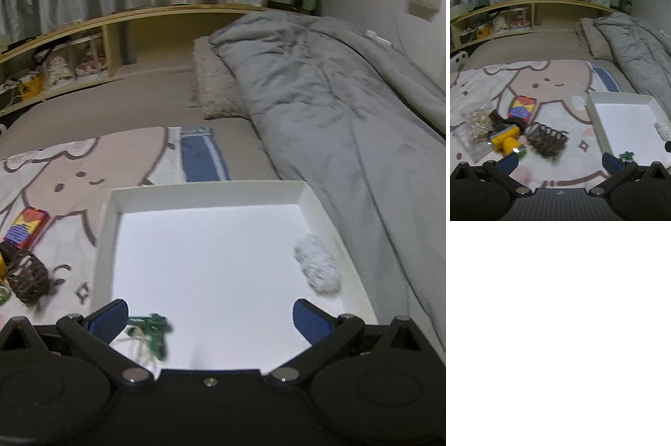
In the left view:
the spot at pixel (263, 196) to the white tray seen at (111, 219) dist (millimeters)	242
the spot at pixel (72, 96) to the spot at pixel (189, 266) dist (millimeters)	939
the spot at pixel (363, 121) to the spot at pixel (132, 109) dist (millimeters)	654
